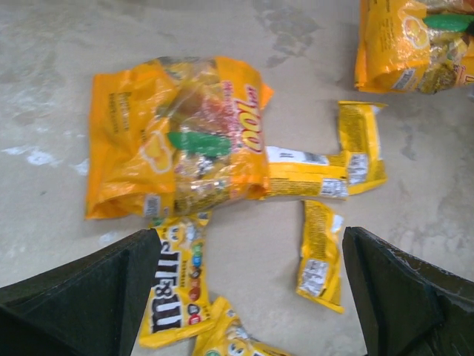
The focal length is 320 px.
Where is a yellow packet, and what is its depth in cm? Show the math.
Position in the image: (319, 270)
Endpoints: (319, 201), (320, 303)
Span in pixels = sqrt((320 - 319)^2 + (303 - 201)^2) = 102 px
Actual span: about 11.1 cm
Depth = focal length * actual span / span in pixels = 320 * 11.1 / 102 = 34.8 cm
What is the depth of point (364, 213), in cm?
42.0
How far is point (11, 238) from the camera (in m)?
0.252
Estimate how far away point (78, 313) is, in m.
0.085
